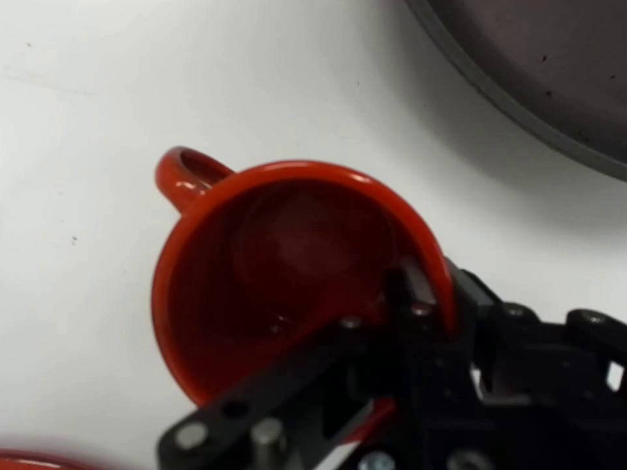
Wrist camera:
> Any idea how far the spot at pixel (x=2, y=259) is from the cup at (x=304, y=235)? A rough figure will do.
Roughly 14 centimetres in a straight line.
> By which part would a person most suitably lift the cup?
By its handle
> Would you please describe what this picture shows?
A black gripper is positioned at a red cup on a white surface, with part of a dark, round, rimmed object at the upper right and the edge of another red object at the lower left.
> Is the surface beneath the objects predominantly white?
Yes, it is.
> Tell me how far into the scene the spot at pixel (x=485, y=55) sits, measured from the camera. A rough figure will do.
About 21 centimetres.
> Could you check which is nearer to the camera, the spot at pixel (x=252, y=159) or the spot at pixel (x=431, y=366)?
The spot at pixel (x=431, y=366) is nearer the lens.
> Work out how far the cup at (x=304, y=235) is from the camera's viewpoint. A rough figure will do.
I'd estimate 20 centimetres.
